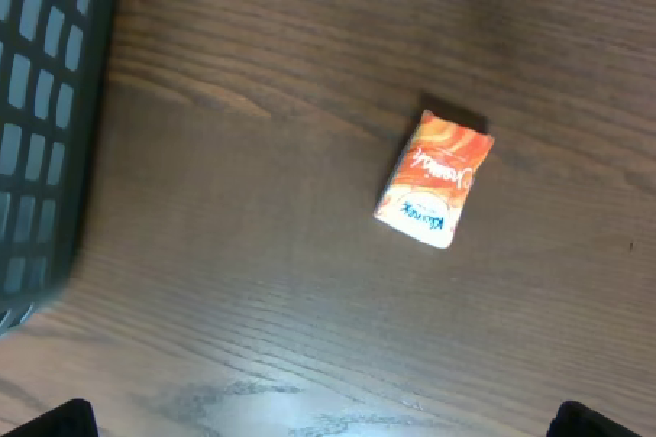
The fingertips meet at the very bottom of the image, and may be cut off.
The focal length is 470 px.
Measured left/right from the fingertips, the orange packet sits 62 millimeters to the right.
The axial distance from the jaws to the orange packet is 204 millimeters.
